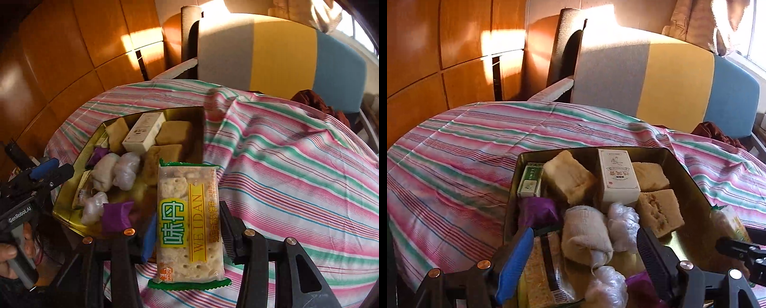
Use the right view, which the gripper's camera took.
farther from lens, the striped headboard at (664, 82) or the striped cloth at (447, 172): The striped headboard
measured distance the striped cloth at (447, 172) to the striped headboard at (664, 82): 37.7 inches
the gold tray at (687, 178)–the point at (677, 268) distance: 9.3 inches
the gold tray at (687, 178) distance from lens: 10.0 inches
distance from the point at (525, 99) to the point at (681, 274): 57.5 inches
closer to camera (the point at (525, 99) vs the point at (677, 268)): The point at (677, 268)
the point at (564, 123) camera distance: 18.6 inches
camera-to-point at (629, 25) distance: 36.1 inches
